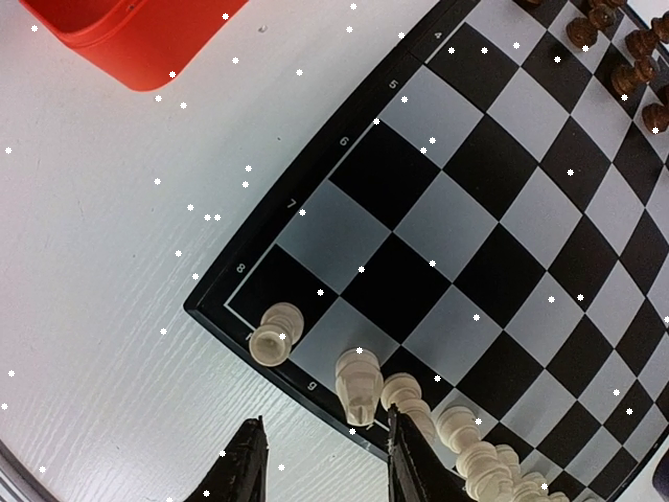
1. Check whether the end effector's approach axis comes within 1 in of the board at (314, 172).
no
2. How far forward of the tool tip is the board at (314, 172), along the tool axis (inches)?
2.9
